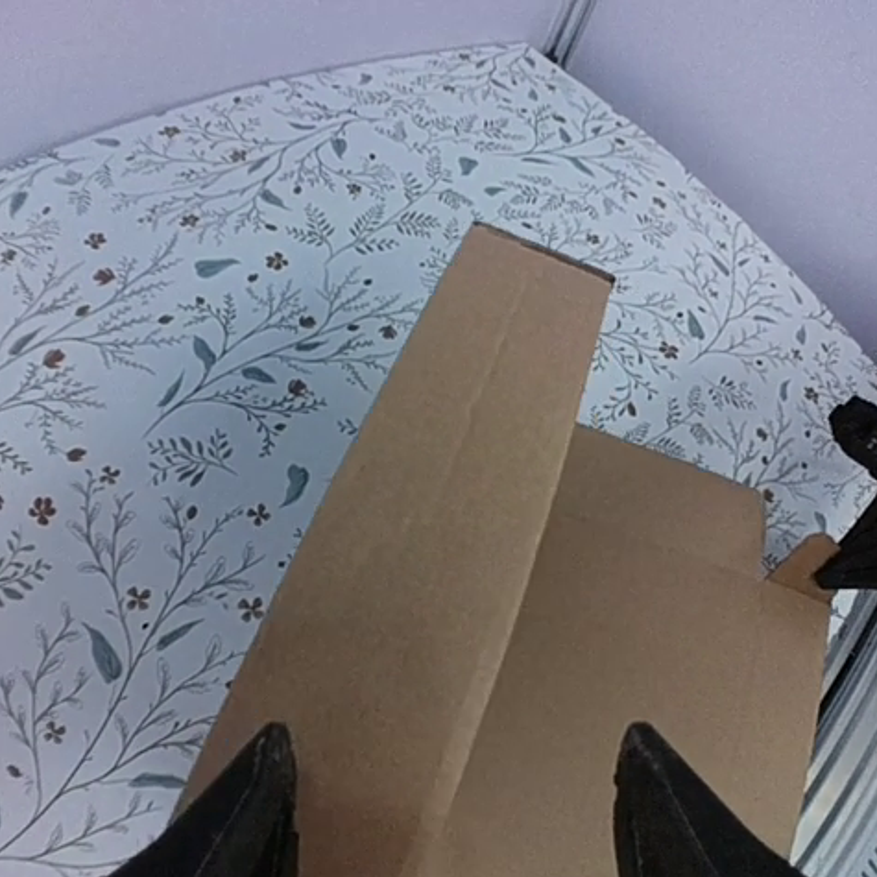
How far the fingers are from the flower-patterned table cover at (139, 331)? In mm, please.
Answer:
Estimated at 373mm.
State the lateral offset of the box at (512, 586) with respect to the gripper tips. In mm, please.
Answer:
14mm to the right.
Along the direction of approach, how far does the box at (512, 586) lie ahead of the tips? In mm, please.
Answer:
Estimated 63mm.
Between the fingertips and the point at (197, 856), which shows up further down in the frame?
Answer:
The point at (197, 856) is further down in the frame.
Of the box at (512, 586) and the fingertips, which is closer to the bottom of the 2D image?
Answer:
The fingertips are closer to the bottom edge than the box at (512, 586).
